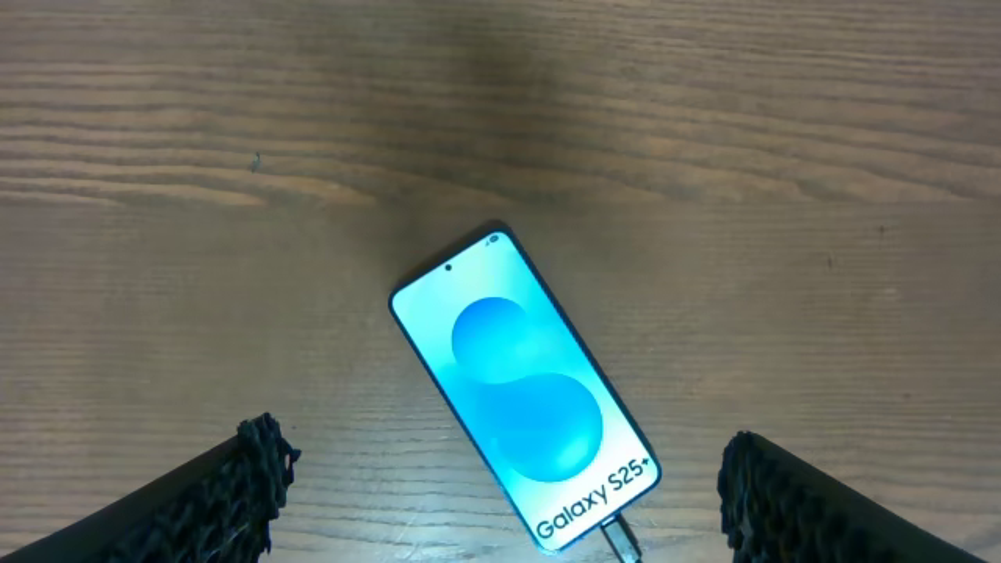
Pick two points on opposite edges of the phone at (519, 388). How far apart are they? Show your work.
Actual size ≈ 7.5 cm
Opposite edges: (462, 426), (585, 346)
Apparent size = sqrt((585 - 462)^2 + (426 - 346)^2) = 147 px
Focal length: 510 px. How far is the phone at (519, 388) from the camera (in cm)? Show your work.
Distance = focal length * actual size / apparent size = 510 * 7.5 / 147 = 26.0 cm
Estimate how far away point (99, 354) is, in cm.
25.9
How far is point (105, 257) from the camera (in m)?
0.264
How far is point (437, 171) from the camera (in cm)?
28.0
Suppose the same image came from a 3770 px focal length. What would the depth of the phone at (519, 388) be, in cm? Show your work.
Distance = focal length * actual size / apparent size = 3770 * 7.5 / 147 = 192.3 cm
